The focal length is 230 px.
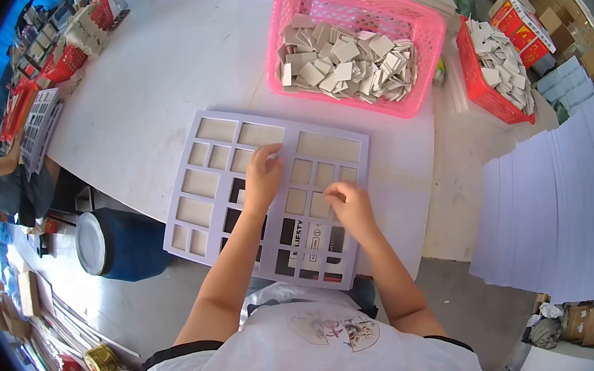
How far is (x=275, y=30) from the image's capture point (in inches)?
16.00

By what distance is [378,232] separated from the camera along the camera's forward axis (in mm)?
378

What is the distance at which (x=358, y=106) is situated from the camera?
0.492 meters

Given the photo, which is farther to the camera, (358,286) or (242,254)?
(358,286)

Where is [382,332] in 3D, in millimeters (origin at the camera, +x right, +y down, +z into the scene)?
(115, 207, 248)

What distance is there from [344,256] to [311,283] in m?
0.090

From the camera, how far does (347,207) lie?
1.291 ft

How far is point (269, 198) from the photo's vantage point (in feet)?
1.334

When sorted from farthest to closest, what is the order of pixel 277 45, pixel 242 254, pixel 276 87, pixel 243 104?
pixel 243 104
pixel 276 87
pixel 277 45
pixel 242 254

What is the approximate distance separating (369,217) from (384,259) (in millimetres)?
80

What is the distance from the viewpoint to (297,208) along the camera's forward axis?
465mm

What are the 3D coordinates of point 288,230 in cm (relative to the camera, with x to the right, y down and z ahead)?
(-1.9, 9.5, 46.4)

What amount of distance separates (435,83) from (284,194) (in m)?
0.593

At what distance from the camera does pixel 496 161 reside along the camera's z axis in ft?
1.487

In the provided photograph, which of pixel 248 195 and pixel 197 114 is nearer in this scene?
pixel 248 195

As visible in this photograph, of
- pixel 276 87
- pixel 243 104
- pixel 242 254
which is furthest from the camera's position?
pixel 243 104

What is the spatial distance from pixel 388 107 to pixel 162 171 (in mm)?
602

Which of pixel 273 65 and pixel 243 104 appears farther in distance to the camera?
pixel 243 104

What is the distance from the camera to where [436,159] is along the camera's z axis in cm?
55.3

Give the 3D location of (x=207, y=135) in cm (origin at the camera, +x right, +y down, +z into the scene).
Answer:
(-21.6, -11.6, 49.8)

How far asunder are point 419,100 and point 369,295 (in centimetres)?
50.9

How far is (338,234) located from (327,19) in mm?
524

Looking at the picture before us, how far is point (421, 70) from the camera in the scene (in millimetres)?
448
